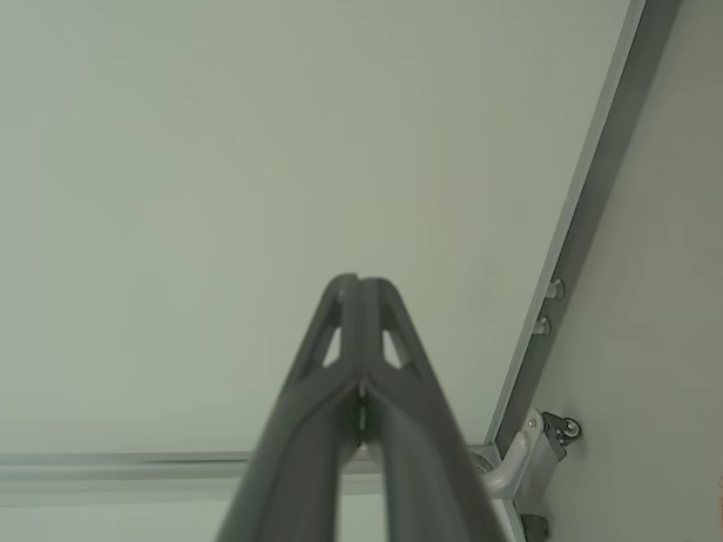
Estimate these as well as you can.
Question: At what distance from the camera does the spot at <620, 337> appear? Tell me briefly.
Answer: Roughly 90 cm from the viewpoint.

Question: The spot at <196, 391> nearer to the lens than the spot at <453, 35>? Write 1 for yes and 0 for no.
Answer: 0

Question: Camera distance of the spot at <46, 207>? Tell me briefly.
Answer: Close to 82 cm.

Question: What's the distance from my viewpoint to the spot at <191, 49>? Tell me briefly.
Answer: Approximately 73 cm.

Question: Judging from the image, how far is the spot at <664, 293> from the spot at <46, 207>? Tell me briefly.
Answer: roughly 89 cm

